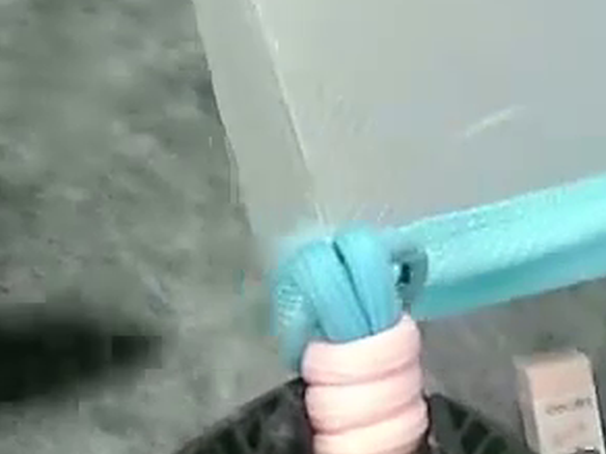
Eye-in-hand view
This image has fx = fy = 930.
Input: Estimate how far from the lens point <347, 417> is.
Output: approximately 124 mm
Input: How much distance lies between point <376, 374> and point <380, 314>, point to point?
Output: approximately 8 mm
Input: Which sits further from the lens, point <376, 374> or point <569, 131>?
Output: point <569, 131>
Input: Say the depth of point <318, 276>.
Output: approximately 124 mm
